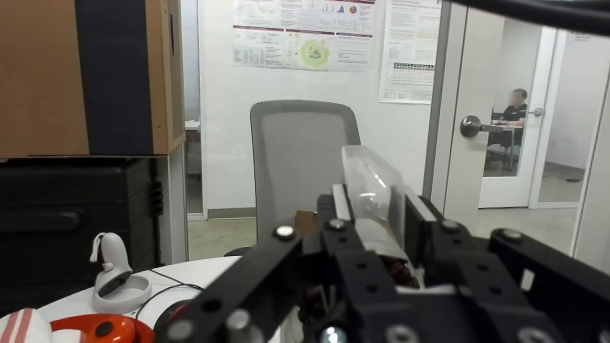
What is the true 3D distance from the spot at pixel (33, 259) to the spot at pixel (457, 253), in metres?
1.168
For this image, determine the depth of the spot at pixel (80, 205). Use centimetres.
95.0
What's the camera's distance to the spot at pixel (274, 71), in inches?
111.8
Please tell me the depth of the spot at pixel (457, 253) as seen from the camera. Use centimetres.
10.5
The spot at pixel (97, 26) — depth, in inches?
35.1
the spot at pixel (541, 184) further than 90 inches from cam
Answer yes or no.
Yes.
